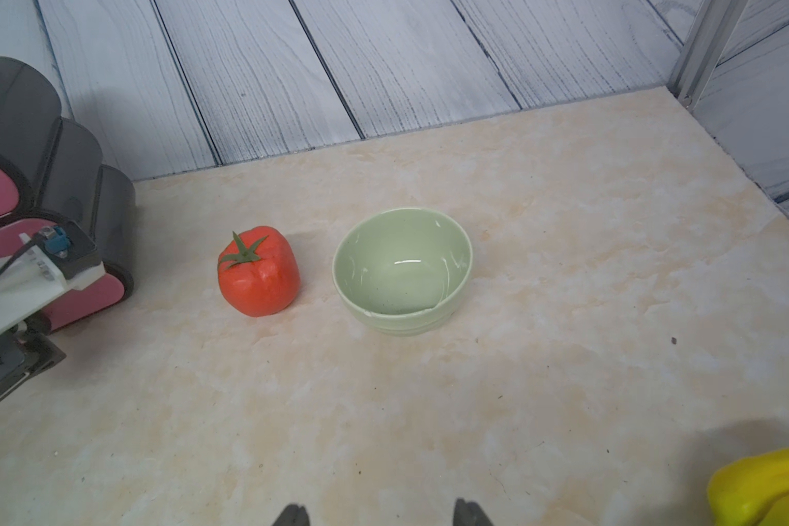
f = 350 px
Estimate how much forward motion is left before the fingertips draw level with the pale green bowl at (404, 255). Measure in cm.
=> Approximately 25.3 cm.
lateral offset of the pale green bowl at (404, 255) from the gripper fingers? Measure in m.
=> Estimate: 0.018 m right.
